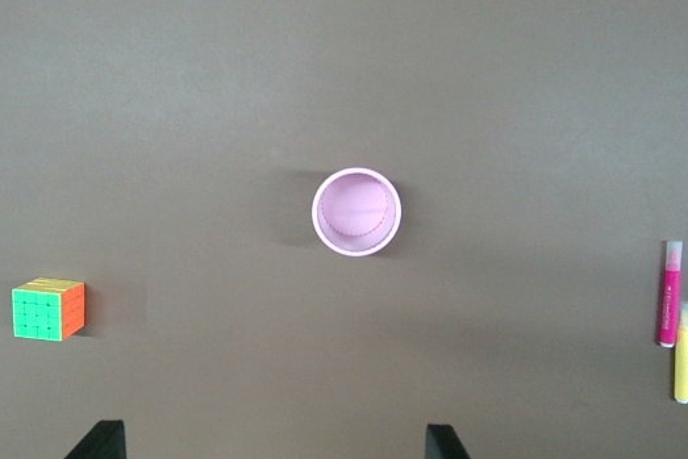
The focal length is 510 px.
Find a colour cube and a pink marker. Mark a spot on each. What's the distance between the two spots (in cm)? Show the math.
Colour cube: pixel (48, 307), depth ≈ 60.0 cm
Pink marker: pixel (670, 309), depth ≈ 61.1 cm
Gap across the image ≈ 74.6 cm
Depth gap = 61.1 - 60.0 = 1.1 cm
Straight-line distance = √(gap across the image² + depth gap²) = √(74.6² + 1.1²) = 74.6 cm
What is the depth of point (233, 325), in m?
0.652
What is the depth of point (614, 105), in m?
0.575
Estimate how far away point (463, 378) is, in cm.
64.9
